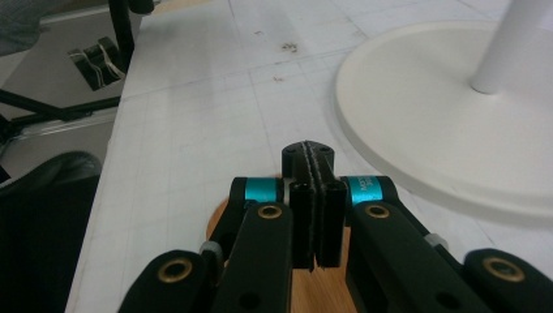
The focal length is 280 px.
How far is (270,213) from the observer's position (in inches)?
2.50

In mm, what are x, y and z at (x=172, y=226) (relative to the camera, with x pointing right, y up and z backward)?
(-61, -42, -167)

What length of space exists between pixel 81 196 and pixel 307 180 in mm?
307

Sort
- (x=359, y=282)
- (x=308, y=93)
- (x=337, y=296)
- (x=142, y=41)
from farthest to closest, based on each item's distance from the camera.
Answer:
1. (x=142, y=41)
2. (x=308, y=93)
3. (x=337, y=296)
4. (x=359, y=282)

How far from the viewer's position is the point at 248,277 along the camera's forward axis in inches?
1.88

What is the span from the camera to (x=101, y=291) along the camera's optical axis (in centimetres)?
14.7

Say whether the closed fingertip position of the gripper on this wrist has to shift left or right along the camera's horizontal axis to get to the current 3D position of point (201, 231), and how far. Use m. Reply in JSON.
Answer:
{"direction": "left", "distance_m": 0.052}

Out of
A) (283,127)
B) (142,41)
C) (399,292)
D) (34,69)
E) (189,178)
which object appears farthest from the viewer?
(34,69)

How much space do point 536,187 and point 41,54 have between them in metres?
2.455

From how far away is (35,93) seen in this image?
59.10 inches

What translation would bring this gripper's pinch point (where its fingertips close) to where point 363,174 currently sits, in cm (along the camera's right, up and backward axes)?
(4.5, -0.5, -6.3)

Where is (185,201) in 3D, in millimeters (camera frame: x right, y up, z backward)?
(-57, -29, -177)

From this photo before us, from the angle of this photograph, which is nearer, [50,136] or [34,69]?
[50,136]

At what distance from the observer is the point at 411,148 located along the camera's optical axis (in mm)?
171

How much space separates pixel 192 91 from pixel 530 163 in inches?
9.66

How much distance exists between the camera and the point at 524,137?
0.543 feet

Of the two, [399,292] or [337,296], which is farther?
[337,296]

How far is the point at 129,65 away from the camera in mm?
303

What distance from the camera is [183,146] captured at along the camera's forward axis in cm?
21.0

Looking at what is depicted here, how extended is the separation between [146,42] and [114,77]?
137.6cm

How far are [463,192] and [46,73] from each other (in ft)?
6.973

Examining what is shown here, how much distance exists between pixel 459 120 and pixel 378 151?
0.060 meters

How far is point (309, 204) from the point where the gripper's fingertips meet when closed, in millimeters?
41

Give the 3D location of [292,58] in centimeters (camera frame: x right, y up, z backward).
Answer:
(1.6, 9.5, -27.5)

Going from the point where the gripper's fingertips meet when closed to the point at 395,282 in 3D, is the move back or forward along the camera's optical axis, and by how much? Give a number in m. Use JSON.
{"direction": "back", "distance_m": 0.064}

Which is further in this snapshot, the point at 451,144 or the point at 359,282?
the point at 451,144

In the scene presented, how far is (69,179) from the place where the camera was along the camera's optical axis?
34.8 centimetres
